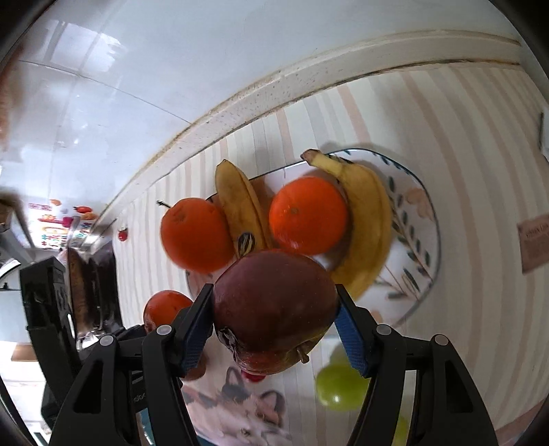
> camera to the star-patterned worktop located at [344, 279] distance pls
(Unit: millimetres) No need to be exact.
I can't tell, because I don't see any star-patterned worktop.
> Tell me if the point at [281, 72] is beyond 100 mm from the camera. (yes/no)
Yes.
